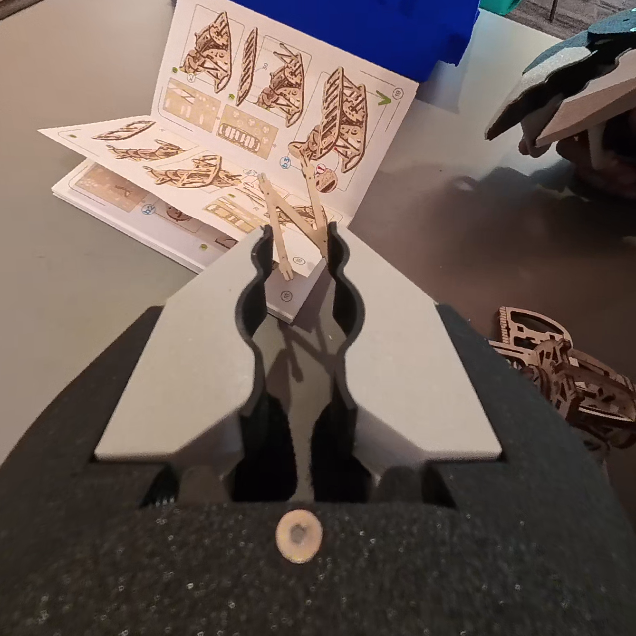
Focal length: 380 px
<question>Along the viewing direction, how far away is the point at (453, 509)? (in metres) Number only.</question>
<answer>0.062</answer>
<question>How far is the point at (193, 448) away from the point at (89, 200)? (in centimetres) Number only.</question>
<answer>20.8</answer>
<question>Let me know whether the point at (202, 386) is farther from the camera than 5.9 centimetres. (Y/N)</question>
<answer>Y</answer>
